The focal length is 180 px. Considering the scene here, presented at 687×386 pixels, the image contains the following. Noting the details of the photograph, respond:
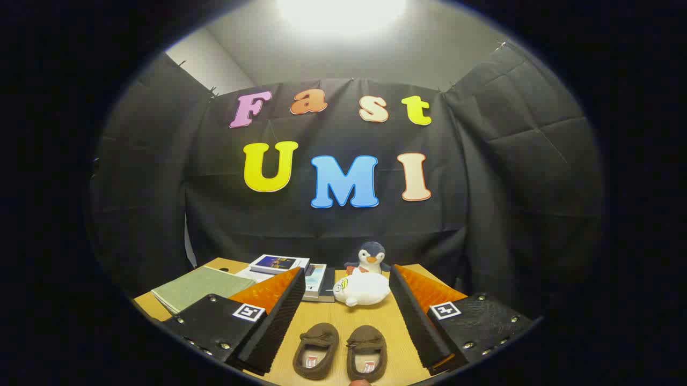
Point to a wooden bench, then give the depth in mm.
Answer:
(386,316), 415 mm

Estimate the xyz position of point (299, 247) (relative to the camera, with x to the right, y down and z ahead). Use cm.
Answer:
(-27.2, 29.8, 90.4)

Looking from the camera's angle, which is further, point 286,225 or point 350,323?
point 286,225

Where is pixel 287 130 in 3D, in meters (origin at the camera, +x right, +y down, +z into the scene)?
(-0.363, -0.473, 0.930)

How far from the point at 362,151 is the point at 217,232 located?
3.386 ft

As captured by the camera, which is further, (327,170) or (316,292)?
(327,170)

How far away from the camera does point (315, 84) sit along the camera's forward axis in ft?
3.16

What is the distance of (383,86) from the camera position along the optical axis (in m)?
0.96

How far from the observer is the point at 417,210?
35.75 inches

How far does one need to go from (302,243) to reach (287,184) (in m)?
0.38

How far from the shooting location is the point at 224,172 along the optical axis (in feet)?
2.86

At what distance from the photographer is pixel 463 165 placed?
0.89 m

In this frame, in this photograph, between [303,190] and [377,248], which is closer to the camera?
[377,248]

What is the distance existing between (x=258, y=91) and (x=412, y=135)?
1.15 m

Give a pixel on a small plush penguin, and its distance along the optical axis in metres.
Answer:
(372, 258), 0.610 metres

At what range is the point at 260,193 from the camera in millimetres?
899

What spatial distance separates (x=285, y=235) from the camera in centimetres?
90.3

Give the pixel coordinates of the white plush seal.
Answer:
[361, 289]

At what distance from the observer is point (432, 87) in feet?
3.50

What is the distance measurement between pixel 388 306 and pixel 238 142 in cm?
123.8
